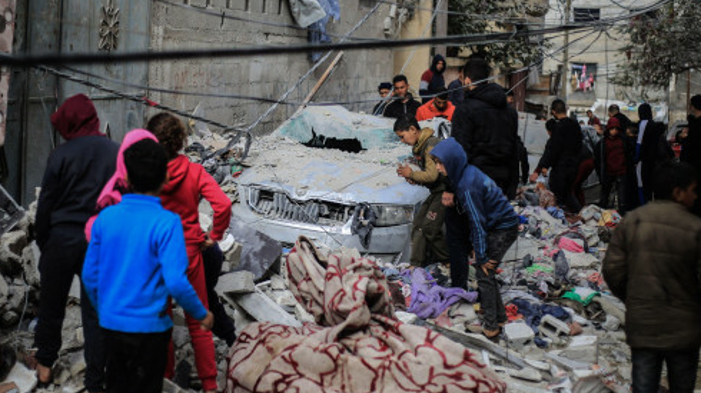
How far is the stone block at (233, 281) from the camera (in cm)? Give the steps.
Opposite edges: (215, 288), (255, 284)
Real size ≈ 26.3 cm
Size in pixels = √((255 - 215)² + (288 - 284)²) = 40 px
Focal length ≈ 910 px
Depth = focal length × real size / size in pixels = 910 × 26.3 / 40 = 598.3 cm
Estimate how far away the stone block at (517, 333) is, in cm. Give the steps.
Opposite edges: (503, 334), (534, 334)
Real size ≈ 22.3 cm
Size in pixels = 534 - 503 = 31 px
Depth = focal length × real size / size in pixels = 910 × 22.3 / 31 = 654.6 cm
